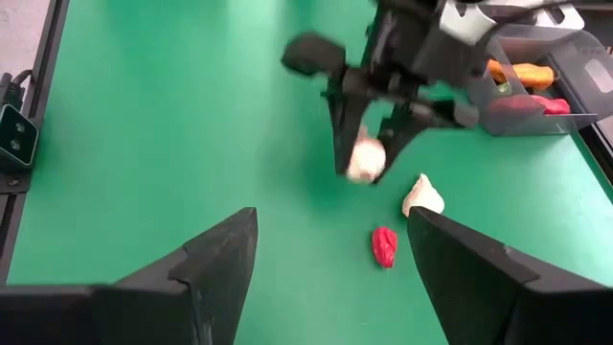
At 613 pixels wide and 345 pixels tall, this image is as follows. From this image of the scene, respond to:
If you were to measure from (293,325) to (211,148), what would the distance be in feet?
0.68

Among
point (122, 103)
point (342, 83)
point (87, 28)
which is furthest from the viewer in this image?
point (87, 28)

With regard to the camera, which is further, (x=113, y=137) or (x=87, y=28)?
(x=87, y=28)

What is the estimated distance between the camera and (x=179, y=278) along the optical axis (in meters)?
0.06

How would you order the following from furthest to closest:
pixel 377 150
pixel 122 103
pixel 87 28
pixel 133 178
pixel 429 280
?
pixel 87 28
pixel 122 103
pixel 133 178
pixel 377 150
pixel 429 280

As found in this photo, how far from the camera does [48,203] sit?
0.30 metres

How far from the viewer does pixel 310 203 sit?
0.34m

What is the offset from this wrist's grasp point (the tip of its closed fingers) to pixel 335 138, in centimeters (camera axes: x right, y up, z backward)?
(1.5, 5.0, -17.6)

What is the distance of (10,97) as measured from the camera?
0.32m

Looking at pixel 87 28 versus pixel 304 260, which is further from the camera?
pixel 87 28

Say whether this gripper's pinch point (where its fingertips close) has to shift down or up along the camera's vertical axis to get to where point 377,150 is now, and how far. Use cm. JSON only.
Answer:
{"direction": "up", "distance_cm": 3.9}

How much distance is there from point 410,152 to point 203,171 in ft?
0.84

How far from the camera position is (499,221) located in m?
0.38

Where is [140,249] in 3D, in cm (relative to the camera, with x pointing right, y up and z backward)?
(-15.9, -7.3, -29.4)

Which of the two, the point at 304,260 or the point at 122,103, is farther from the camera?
the point at 122,103

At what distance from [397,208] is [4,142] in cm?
39.2

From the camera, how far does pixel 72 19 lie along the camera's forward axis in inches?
16.41

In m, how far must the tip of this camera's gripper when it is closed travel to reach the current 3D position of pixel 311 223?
0.23

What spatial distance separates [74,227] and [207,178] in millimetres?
131

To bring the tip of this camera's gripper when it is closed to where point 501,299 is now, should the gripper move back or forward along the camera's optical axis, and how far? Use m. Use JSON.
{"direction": "back", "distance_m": 0.043}

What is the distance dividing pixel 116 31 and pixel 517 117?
0.55m

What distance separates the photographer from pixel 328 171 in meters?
0.37

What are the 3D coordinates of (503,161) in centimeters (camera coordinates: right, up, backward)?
(27.1, 1.6, -42.7)

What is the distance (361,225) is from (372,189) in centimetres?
4.9

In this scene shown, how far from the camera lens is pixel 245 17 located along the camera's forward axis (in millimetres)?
471

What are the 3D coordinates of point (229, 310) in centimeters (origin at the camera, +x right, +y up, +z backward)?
(-1.9, -3.3, -7.5)

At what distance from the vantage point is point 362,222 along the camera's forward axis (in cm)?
34.5
